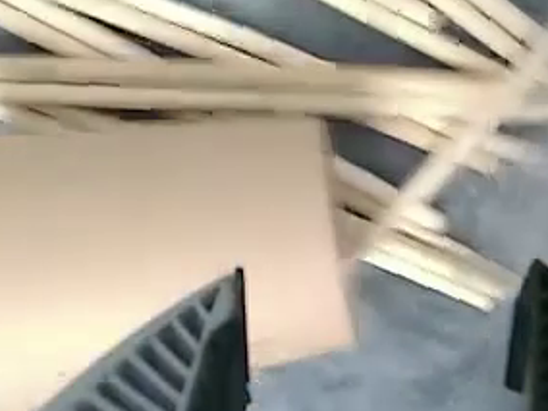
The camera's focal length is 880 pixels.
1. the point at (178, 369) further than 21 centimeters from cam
No.
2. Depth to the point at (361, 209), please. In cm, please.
~22.4 centimeters.
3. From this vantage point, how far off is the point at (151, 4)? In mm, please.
~215 millimeters.
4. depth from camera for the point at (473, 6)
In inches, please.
~8.5 inches.
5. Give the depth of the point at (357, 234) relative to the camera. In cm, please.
~22.6 centimeters.
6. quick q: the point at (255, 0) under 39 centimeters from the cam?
Yes.
